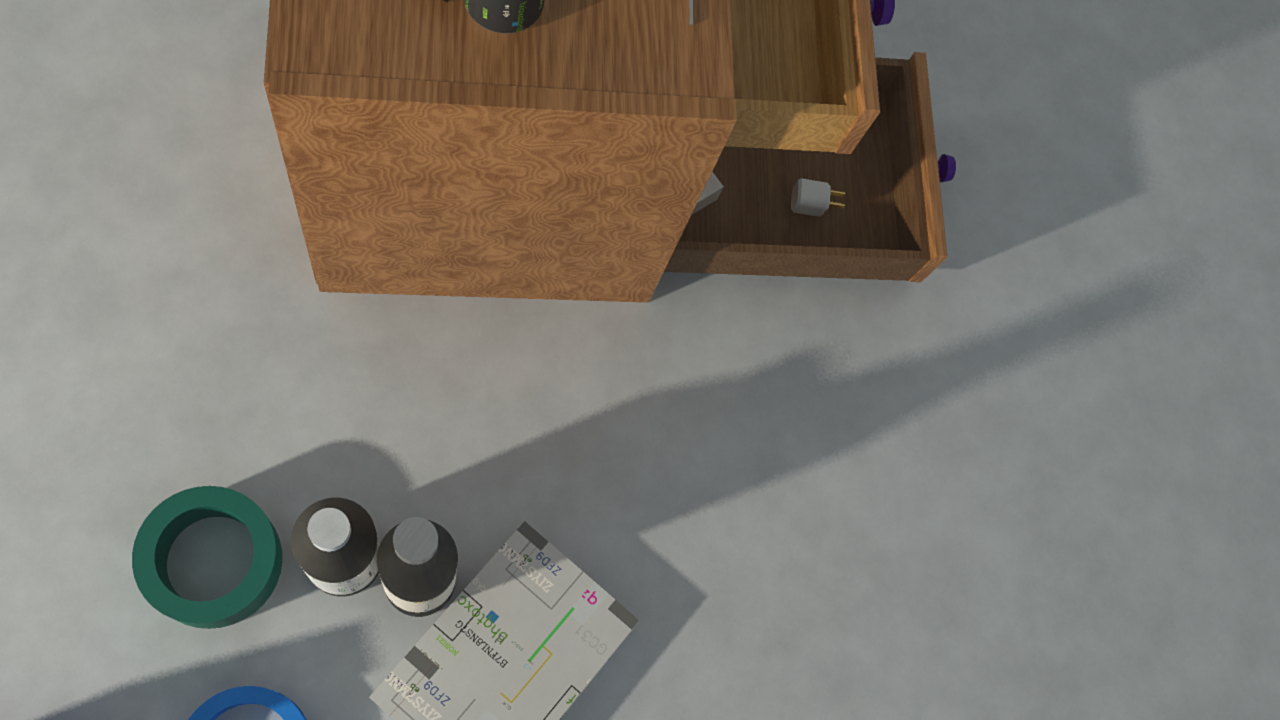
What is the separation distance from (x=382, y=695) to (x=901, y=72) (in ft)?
2.470

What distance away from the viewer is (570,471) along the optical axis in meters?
1.092

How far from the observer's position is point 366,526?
0.932 m

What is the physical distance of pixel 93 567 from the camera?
3.295 ft

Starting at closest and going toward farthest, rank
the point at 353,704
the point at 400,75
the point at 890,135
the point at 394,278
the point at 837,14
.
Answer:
the point at 400,75
the point at 837,14
the point at 353,704
the point at 394,278
the point at 890,135

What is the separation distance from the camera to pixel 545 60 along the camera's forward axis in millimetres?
805

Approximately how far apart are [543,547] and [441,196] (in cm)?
31.7

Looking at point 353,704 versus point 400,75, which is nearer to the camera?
point 400,75

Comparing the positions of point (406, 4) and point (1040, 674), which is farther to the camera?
point (1040, 674)

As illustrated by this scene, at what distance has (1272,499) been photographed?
3.918 feet

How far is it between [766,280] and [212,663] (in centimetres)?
60.1

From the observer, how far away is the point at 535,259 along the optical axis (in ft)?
3.417

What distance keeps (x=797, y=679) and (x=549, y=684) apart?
222 mm

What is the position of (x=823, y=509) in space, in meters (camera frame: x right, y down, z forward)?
(0.169, 0.137, 1.118)

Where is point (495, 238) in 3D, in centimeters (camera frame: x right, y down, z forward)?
(-11.8, -9.9, 99.6)

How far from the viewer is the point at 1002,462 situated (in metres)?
1.161

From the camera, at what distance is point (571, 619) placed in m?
1.028
